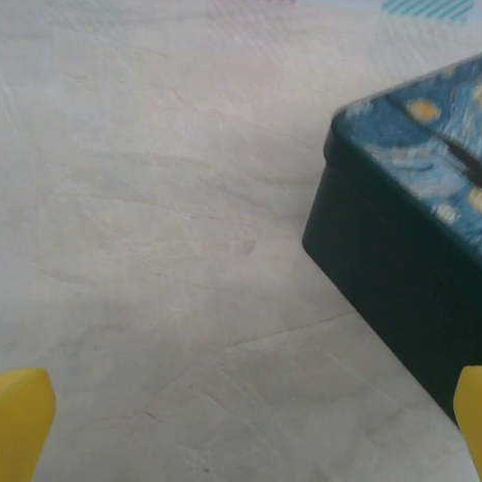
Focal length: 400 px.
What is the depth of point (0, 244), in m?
0.189
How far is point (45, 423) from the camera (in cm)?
9.1
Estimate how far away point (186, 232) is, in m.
0.203
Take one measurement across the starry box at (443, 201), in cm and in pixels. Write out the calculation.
Actual size: about 14.4 cm
Edges: (443, 68), (443, 409)
Size in the image = 409 - 68 = 341 px
